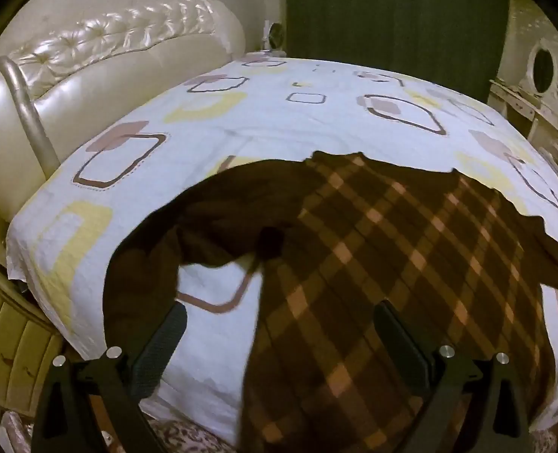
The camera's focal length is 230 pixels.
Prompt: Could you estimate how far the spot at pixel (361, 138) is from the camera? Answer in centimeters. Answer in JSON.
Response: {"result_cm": 39.8}

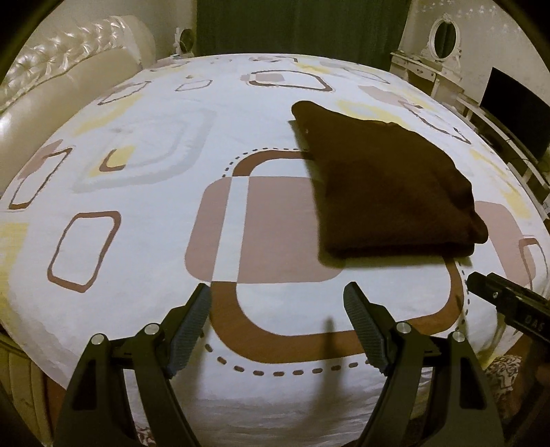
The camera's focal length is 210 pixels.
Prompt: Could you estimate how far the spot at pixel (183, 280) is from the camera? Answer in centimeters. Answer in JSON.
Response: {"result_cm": 14.2}

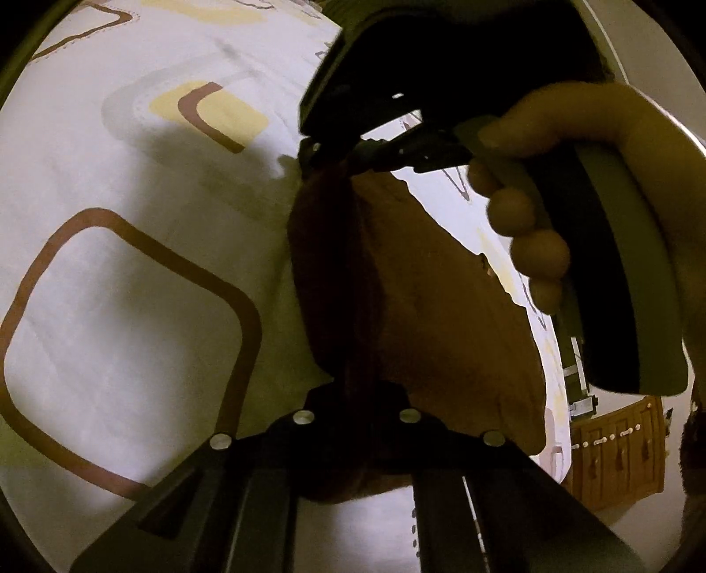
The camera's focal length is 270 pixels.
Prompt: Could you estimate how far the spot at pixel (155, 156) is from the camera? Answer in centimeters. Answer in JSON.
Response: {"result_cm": 10.1}

